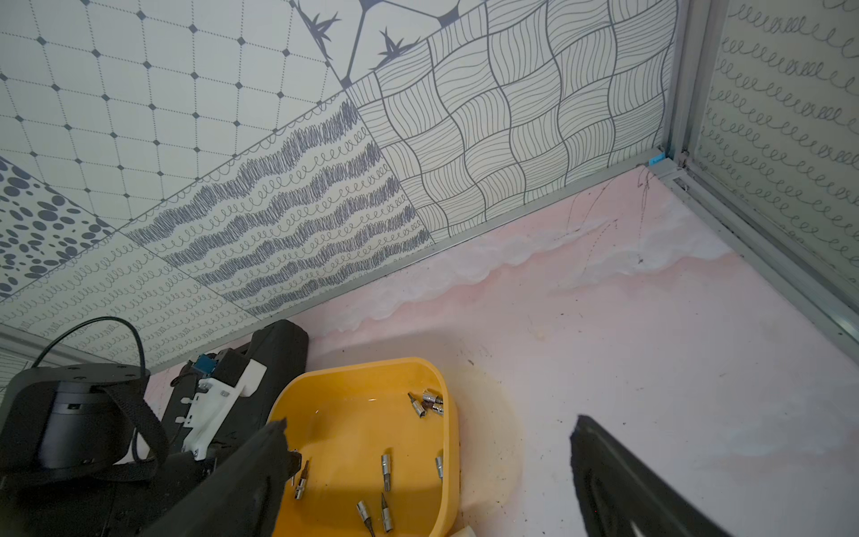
Left or right of the claw is the shallow yellow plastic storage box near (347, 411)? left
how far is the shallow yellow plastic storage box near (347, 411) in front of gripper along the direction its pointing
In m, please. Number only. 0.217
